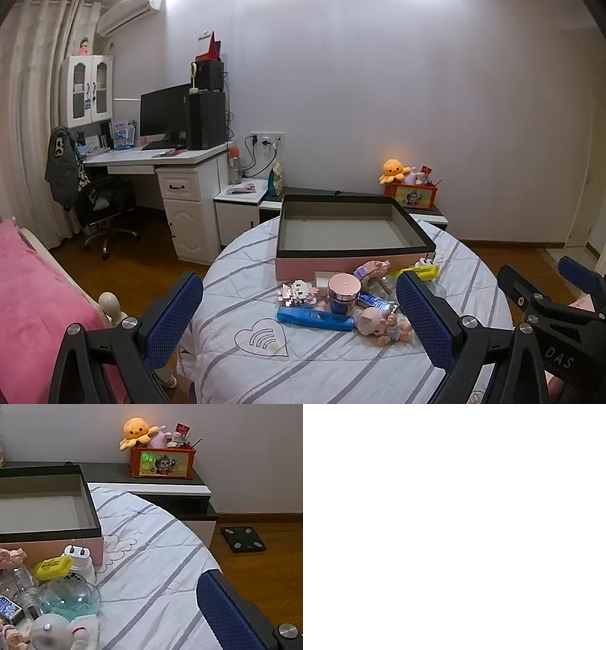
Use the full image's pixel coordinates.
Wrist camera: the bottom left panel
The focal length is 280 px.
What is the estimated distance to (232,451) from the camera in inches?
66.31

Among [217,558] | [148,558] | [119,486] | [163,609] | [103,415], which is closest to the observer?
[163,609]

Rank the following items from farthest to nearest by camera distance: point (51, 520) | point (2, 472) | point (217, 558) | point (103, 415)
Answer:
point (217, 558) → point (103, 415) → point (2, 472) → point (51, 520)

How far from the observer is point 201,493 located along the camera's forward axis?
135.2 centimetres

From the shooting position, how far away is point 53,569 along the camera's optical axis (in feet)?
0.975

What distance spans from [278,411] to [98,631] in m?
1.803

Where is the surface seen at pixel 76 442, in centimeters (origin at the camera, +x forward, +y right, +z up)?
(148.9, -40.6, 46.9)

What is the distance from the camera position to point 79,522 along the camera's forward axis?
0.458 metres

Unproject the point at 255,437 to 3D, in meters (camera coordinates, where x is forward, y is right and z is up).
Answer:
(1.661, 0.683, 0.532)

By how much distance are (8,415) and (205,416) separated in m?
1.120

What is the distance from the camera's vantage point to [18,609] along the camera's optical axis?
277mm

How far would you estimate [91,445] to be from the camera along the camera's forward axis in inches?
59.54

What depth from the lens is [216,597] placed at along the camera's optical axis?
3.97 inches

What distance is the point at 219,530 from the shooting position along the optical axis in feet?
6.089

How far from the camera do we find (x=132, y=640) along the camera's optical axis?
28.4cm

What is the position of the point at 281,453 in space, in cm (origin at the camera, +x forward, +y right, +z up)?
(175.3, 91.4, 45.2)

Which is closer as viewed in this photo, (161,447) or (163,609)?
(163,609)

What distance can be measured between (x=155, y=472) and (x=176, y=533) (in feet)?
3.321

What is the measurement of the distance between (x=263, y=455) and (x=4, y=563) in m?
1.774

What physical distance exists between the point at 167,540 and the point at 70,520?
0.163 metres

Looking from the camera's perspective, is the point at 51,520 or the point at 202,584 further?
the point at 51,520

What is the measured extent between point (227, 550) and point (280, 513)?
651mm

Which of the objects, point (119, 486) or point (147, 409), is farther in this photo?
point (147, 409)
